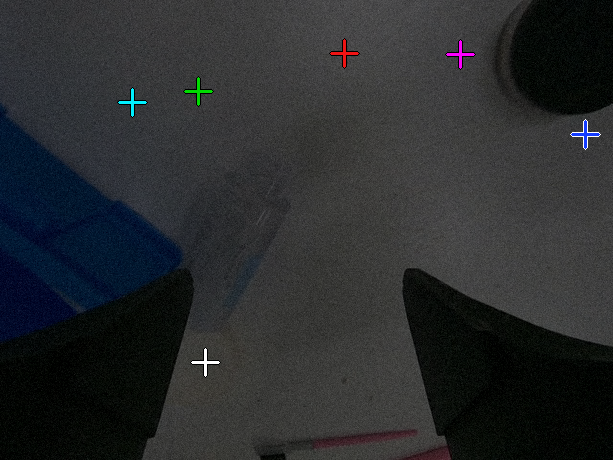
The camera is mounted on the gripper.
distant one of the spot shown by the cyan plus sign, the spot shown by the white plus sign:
The spot shown by the white plus sign
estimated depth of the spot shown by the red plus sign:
19.7 cm
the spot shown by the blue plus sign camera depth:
20.4 cm
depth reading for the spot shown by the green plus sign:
20.9 cm
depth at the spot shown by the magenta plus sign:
19.3 cm
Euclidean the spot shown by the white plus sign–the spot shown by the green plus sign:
19.1 cm
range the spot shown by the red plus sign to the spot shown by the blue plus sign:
14.0 cm
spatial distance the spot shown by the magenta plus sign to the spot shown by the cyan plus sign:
18.3 cm
